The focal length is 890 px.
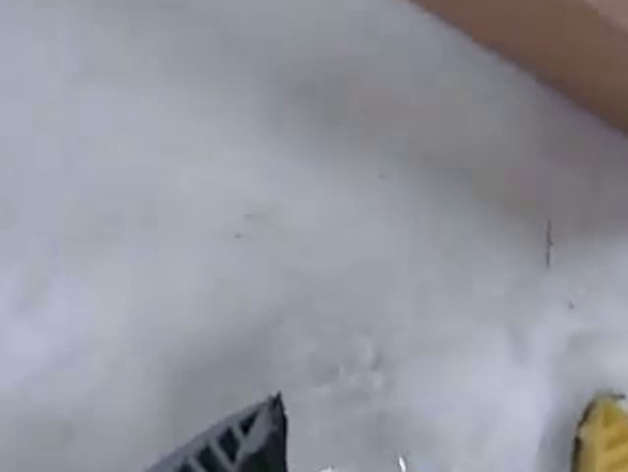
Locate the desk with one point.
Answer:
[10,150]

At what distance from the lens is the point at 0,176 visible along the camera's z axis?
6.10 inches

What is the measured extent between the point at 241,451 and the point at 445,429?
0.078 meters

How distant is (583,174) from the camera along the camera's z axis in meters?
0.180

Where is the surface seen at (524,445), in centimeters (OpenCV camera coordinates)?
(4.4, 4.4, 18.5)

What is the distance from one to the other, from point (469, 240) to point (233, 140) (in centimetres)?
5.1

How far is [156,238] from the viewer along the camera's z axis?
162 mm

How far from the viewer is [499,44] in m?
0.161

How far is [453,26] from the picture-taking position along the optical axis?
166 mm

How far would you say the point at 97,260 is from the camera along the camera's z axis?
0.527ft

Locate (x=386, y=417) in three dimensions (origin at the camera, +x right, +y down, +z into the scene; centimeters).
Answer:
(1.5, 3.7, 17.7)

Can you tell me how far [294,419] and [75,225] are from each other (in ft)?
0.183

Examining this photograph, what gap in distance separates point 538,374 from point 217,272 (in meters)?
0.071

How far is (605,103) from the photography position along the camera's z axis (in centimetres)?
16.3

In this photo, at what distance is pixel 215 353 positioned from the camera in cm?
16.8
